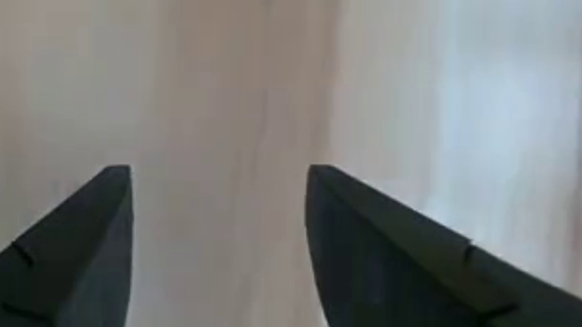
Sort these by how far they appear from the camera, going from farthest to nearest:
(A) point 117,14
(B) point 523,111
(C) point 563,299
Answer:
(B) point 523,111, (A) point 117,14, (C) point 563,299

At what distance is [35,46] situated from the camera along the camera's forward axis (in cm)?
10.9

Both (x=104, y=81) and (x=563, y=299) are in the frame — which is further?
(x=104, y=81)

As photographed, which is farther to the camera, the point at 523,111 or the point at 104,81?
the point at 523,111

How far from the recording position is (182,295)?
13.9cm

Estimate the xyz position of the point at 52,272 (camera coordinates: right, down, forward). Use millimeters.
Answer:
(-25, 12, 64)

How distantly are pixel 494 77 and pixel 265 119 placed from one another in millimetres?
86

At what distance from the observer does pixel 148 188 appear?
129 mm

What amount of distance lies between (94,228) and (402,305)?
0.124 ft

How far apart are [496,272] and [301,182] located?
8.3cm

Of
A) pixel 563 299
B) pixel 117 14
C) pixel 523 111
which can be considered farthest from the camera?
pixel 523 111

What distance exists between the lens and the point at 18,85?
10.8cm

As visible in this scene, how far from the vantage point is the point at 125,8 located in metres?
0.119

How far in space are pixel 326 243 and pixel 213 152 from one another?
47 millimetres

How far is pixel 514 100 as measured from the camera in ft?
0.671

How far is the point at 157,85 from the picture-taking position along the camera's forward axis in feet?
0.416

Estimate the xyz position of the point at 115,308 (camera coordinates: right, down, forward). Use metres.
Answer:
(-0.025, 0.020, 0.086)

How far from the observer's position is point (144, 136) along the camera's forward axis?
0.127 m

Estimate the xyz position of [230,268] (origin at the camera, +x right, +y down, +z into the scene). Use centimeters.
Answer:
(-1.5, 2.4, 14.6)

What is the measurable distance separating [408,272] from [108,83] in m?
0.072

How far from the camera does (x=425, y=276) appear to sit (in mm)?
73

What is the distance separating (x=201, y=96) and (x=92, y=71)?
0.026 metres

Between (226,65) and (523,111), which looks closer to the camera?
(226,65)
